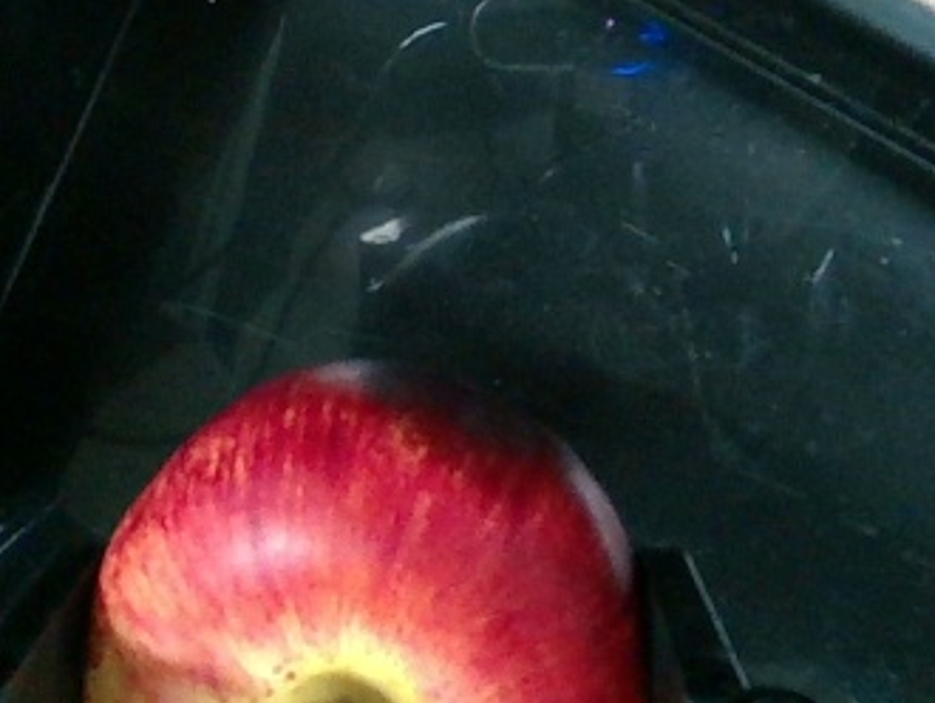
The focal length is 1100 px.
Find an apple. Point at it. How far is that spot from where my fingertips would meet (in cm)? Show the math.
Where the fingertips would meet: at (370, 625), depth ≈ 16.4 cm
Apple: at (369, 639), depth ≈ 12.6 cm
Forward = object depth − fingertip depth = 12.6 − 16.4 = -3.8 cm
Right of the fingertips ≈ 0.2 cm
Down from the fingertips ≈ -1.3 cm
Straight-line distance = √(forward² + right² + down²) = √((-3.8)² + 0.2² + (-1.3)²) = 4.0 cm
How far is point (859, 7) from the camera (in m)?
0.09
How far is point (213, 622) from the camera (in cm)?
12.7
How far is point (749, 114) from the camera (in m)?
0.19
